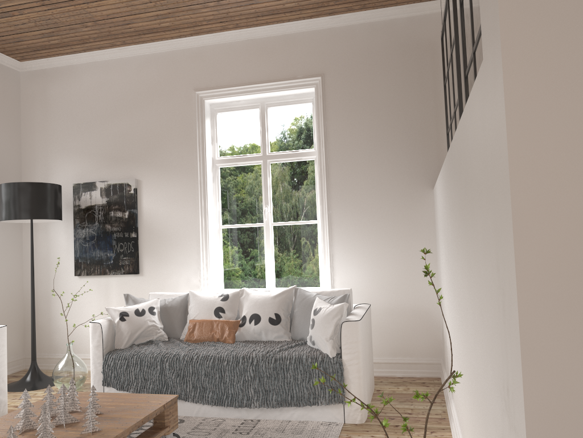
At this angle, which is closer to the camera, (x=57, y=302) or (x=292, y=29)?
(x=292, y=29)

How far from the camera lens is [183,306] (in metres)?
3.99

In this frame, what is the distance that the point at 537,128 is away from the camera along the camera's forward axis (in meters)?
0.93

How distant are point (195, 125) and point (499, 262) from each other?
3.98 m

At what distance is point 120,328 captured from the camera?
3695 millimetres

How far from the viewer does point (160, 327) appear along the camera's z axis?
3816mm

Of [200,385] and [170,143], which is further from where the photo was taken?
[170,143]

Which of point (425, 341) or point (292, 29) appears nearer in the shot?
point (425, 341)

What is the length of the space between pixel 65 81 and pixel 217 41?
65.0 inches

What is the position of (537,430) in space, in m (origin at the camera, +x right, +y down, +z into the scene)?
(0.44, 0.38, 0.91)

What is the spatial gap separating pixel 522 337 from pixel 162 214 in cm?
419

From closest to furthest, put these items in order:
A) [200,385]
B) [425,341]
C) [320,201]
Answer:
[200,385] < [425,341] < [320,201]

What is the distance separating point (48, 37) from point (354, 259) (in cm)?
341

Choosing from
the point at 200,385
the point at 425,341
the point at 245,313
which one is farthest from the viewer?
the point at 425,341

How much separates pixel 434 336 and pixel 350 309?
2.83 ft

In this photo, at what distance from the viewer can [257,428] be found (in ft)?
10.3

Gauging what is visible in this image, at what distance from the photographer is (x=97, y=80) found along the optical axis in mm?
4994

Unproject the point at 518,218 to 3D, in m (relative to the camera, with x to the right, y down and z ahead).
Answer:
(0.42, 0.00, 0.93)

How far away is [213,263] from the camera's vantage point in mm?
4745

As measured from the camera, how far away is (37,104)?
515 cm

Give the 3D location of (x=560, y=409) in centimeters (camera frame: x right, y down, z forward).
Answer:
(48, 34, 90)

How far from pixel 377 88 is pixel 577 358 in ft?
12.2

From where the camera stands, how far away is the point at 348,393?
315 cm
